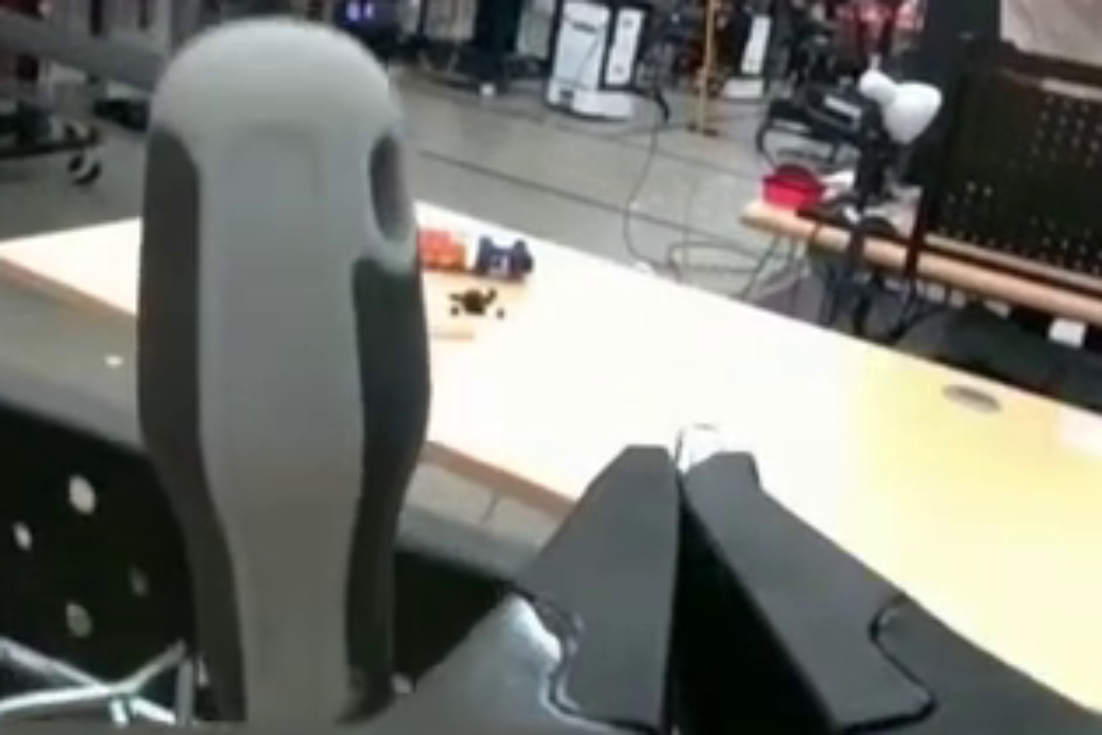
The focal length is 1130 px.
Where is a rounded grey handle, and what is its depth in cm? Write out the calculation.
Pixel: (281, 288)
Edges: (141, 371), (428, 371)
Size in pixels = 428 - 141 = 287 px
Real size ≈ 2.8 cm
Distance = focal length * real size / size in pixels = 1130 * 2.8 / 287 = 11.0 cm
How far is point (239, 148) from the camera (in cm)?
10.5
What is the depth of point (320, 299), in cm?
10.8
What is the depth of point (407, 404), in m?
0.116
